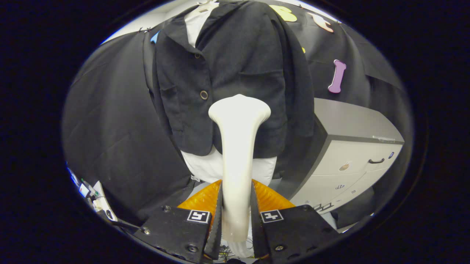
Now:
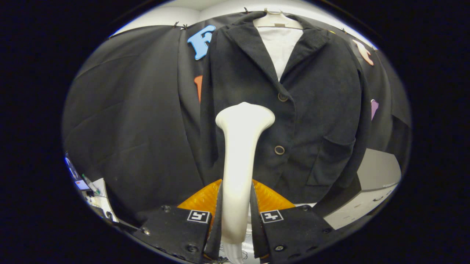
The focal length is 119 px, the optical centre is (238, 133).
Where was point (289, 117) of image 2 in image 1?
[203, 69]
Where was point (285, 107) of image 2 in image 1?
[198, 63]
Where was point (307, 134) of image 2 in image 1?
[223, 78]
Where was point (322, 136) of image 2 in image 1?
[238, 75]
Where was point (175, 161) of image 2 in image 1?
[155, 149]
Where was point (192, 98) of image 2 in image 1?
hidden
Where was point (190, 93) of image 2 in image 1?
hidden
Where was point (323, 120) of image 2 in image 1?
[234, 63]
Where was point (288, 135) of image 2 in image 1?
[206, 83]
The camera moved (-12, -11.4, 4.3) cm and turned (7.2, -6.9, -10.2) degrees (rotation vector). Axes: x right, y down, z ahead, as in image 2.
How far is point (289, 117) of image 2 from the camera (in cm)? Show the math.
Match in image 1: (203, 69)
Lens distortion: too large to triangulate
Estimated depth ≈ 20.6 cm
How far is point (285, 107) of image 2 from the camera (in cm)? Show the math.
Match in image 1: (198, 63)
Lens distortion: too large to triangulate
Estimated depth ≈ 20.0 cm
